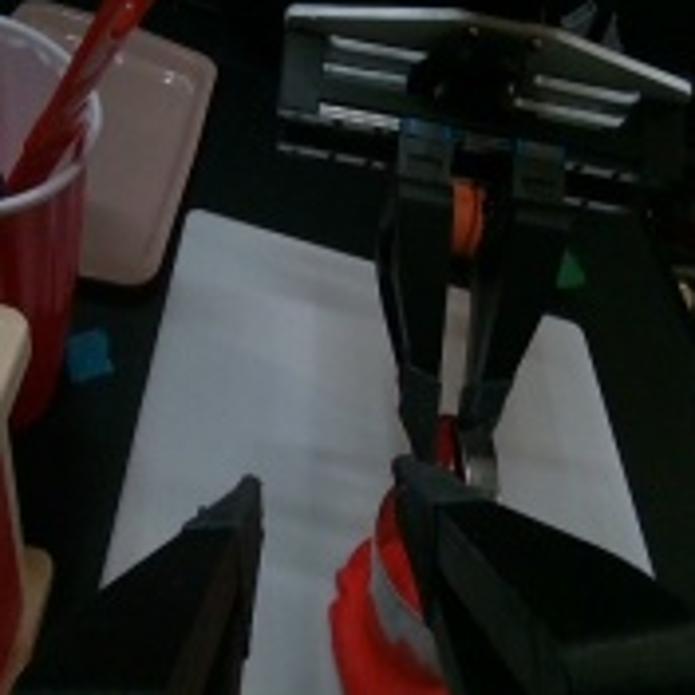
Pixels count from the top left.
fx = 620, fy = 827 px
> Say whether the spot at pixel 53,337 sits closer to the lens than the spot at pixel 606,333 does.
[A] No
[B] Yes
B
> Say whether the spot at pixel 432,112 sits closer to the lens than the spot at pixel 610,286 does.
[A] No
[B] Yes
B
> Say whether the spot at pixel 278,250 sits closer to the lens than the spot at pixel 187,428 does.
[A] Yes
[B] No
B
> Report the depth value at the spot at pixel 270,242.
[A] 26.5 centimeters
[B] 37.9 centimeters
B
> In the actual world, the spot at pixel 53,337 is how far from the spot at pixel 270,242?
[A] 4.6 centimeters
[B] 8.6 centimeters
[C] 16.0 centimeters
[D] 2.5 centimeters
C
